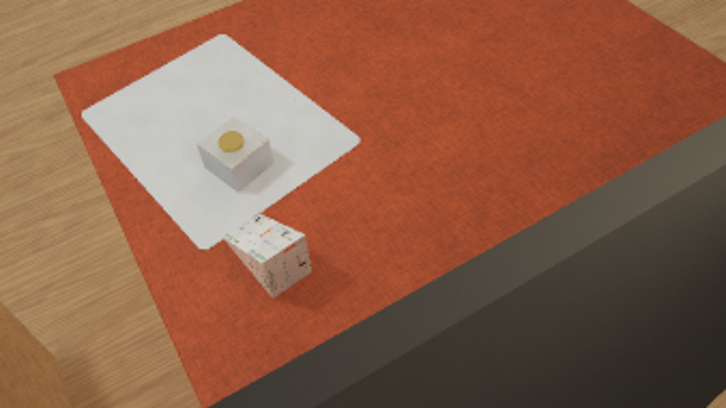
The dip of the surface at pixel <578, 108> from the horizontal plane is 0 degrees.
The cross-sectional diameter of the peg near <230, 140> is 0.035 meters.
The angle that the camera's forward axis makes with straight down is 37 degrees.
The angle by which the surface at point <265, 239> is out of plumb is 56 degrees.
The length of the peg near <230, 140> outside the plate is 0.006 meters.
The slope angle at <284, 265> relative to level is 89 degrees.
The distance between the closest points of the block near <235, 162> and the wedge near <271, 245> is 0.050 meters.
